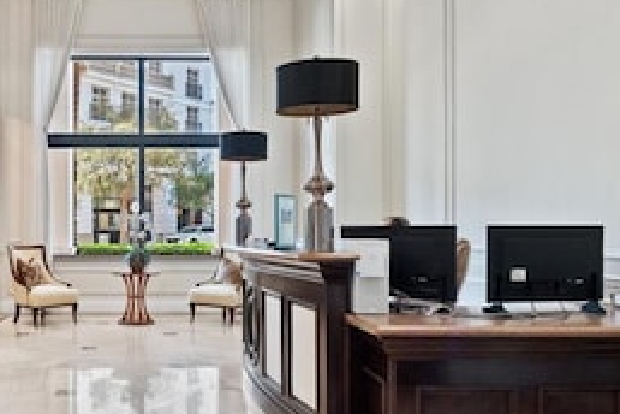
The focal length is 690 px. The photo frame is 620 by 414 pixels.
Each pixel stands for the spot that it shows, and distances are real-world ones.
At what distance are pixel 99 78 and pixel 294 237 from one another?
187 inches

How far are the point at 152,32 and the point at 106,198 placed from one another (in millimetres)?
2293

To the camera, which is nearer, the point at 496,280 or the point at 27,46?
the point at 496,280

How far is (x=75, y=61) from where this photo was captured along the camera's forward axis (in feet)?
29.2

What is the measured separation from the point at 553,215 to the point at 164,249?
535 centimetres

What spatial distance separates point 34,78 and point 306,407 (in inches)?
256

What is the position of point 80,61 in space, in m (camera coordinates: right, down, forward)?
(-3.12, -1.98, 8.92)

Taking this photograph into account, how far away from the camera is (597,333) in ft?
10.7

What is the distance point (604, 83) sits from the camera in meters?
4.44

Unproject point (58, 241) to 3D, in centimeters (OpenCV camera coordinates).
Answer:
(-337, 46, 869)

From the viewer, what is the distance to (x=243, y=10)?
29.9ft

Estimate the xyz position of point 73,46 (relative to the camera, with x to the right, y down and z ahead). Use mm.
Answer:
(-3129, -2119, 8660)

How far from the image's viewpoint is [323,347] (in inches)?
137

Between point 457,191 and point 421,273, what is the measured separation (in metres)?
2.63

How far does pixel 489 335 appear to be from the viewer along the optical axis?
3.16m

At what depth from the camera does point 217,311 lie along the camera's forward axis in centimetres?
893

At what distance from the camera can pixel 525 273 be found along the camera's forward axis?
11.8ft

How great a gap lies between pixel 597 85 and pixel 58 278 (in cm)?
655

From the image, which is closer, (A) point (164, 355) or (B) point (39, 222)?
(A) point (164, 355)

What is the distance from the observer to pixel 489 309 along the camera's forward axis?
3696mm

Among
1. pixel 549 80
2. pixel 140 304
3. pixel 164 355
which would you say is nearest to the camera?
pixel 549 80

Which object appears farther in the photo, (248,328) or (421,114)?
(421,114)

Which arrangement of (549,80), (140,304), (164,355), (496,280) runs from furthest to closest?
(140,304), (164,355), (549,80), (496,280)
